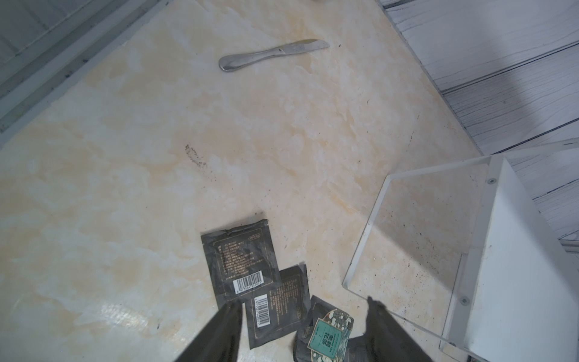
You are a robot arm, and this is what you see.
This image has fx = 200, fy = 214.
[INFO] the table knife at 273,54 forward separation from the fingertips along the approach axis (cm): 27.9
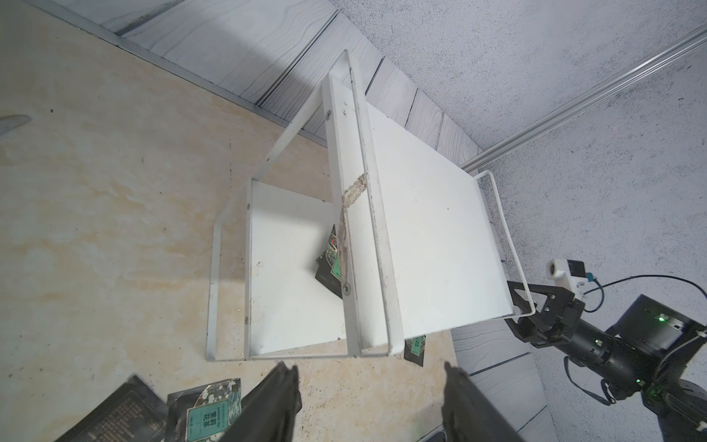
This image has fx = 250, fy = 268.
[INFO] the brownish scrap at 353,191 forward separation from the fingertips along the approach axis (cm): 11.0
